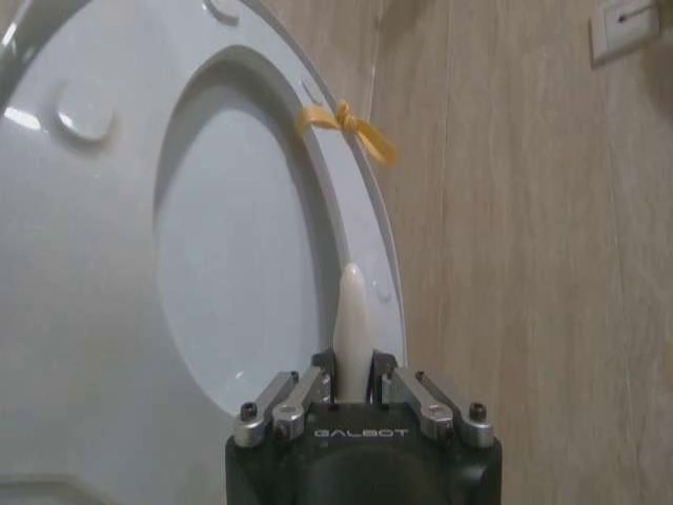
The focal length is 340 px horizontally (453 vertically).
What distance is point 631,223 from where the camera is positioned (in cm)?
52.5

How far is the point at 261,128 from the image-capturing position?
1.403 ft

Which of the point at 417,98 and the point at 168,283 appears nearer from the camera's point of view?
the point at 168,283

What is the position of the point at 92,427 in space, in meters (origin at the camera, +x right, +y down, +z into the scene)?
(-0.145, 0.075, 0.197)

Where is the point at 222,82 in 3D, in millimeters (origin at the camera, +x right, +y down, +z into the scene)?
(-132, -147, 381)

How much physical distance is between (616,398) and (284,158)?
540 mm

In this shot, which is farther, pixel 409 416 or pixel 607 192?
pixel 607 192

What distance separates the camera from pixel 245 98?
1.353 ft

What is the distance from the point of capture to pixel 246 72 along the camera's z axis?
405mm

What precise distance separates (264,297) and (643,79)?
0.672 metres

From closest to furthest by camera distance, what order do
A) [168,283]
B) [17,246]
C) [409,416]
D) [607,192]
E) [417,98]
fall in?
[409,416] → [17,246] → [168,283] → [607,192] → [417,98]

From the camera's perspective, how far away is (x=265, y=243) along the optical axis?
0.384m

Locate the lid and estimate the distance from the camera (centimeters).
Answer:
(95, 242), 20.5 centimeters

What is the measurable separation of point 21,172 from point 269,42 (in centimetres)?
31.0

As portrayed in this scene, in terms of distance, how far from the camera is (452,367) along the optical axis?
67.2cm

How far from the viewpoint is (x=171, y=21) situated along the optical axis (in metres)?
0.319

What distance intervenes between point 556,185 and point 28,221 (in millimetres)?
723

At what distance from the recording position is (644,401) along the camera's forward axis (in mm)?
466
